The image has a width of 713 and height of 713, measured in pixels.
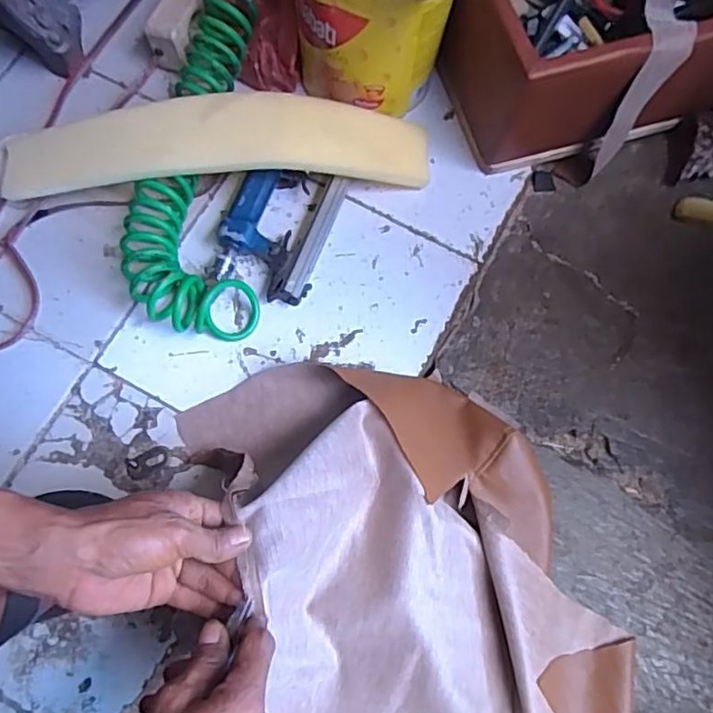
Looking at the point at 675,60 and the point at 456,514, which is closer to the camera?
the point at 456,514

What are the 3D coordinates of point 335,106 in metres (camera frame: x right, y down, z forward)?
(-0.024, -0.255, 0.676)

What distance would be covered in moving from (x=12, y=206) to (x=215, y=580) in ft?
1.570

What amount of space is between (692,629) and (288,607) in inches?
14.66

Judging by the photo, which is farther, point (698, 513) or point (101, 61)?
point (101, 61)

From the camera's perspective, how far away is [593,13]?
0.707 meters

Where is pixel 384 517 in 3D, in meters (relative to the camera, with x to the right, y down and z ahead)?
(0.024, 0.145, 0.545)

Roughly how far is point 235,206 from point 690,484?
1.737 ft

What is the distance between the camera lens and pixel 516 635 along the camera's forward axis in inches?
20.57

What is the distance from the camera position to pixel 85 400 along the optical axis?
608mm

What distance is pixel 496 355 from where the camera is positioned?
661 mm

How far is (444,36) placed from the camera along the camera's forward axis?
691 millimetres

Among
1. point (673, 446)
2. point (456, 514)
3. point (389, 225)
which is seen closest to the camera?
point (456, 514)

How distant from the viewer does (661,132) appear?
2.461 feet

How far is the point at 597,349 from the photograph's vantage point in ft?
2.158

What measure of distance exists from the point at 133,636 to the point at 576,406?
479 millimetres

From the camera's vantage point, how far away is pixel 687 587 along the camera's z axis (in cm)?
57.5

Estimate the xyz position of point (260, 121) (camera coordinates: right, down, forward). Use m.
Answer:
(-0.097, -0.230, 0.643)

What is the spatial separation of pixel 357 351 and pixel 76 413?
0.287 m

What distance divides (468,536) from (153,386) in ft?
1.114

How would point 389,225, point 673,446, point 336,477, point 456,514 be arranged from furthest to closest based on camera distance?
point 389,225 > point 673,446 > point 456,514 > point 336,477

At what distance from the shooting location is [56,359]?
0.620 meters
